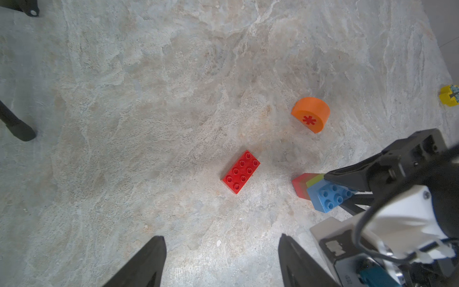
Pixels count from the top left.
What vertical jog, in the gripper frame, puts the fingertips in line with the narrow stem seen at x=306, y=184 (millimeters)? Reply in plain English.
The TCP, moving up or down in the gripper frame to center on the narrow stem seen at x=306, y=184, needs to go 64 mm down.

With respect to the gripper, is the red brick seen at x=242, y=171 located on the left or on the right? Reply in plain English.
To bring the tool in line with the red brick seen at x=242, y=171, nudge it right.

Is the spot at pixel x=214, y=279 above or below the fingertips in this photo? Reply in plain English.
In the photo, the spot at pixel x=214, y=279 is below the fingertips.

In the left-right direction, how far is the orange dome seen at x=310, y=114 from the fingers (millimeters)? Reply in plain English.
The lateral shift required before the jaws line up with the orange dome seen at x=310, y=114 is 154 mm to the right.

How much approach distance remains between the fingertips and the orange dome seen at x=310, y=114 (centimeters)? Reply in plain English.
Projected onto the approach axis, the distance from the fingertips to the orange dome seen at x=310, y=114 comes to 21.8 cm.

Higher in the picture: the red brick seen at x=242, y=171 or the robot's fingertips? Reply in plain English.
The red brick seen at x=242, y=171 is higher in the picture.

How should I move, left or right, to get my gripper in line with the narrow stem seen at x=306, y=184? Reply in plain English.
Relative to the end effector, the narrow stem seen at x=306, y=184 falls on the right.

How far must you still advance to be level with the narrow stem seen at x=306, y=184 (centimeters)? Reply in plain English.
The axial distance from the jaws to the narrow stem seen at x=306, y=184 is 13.2 cm.

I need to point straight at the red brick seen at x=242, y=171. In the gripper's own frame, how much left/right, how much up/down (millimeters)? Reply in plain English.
To center the red brick seen at x=242, y=171 on the tool axis, the gripper moves 29 mm to the right and 54 mm down.

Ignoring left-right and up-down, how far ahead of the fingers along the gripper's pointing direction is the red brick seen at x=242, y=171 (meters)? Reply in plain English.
The forward offset of the red brick seen at x=242, y=171 from the gripper's fingertips along the gripper's pointing direction is 0.150 m.

